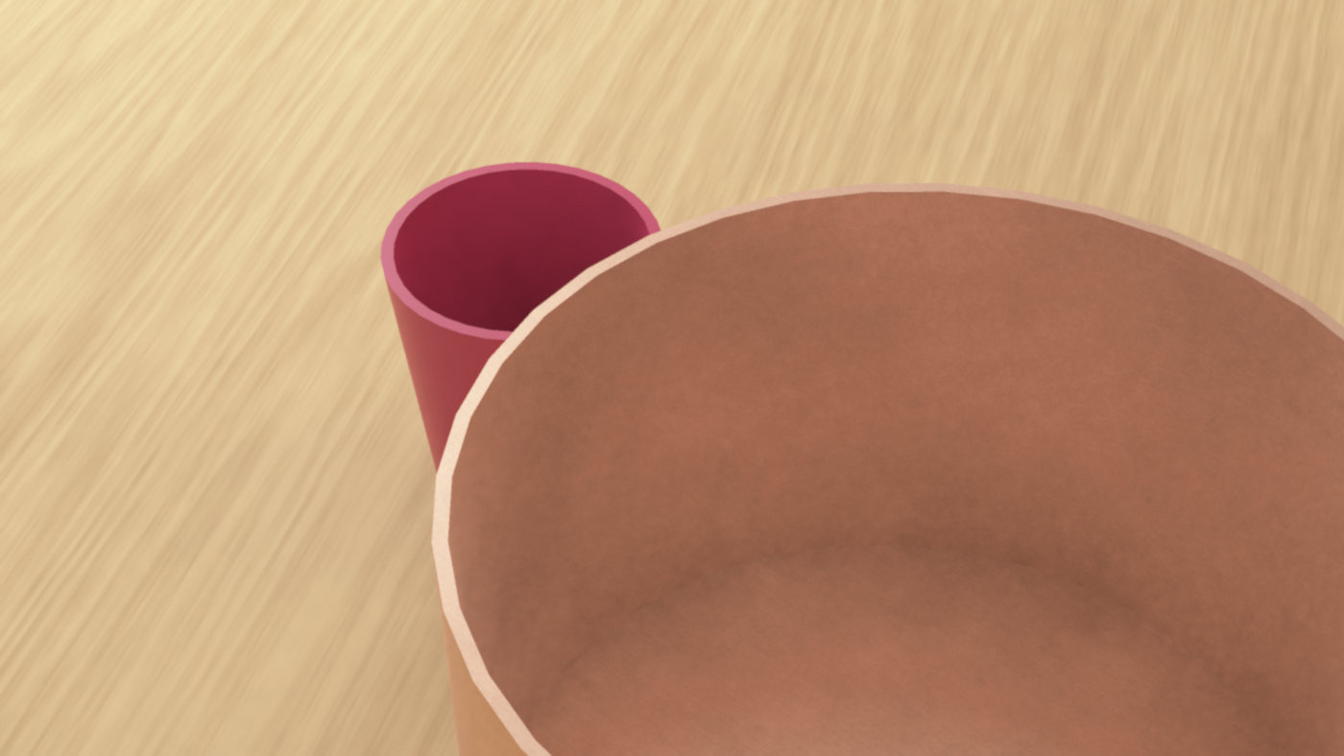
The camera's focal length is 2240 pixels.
Question: Tell me whether point column 1249, row 751 is closer to the camera than point column 462, row 659.
(a) Yes (b) No
Answer: b

Question: Who's farther from the camera here, point column 703, row 91 or point column 807, row 379?
(a) point column 703, row 91 (b) point column 807, row 379
Answer: a

Question: What's the distance from my viewpoint to point column 344, row 227?
(a) 99.4 cm (b) 66.9 cm
Answer: b

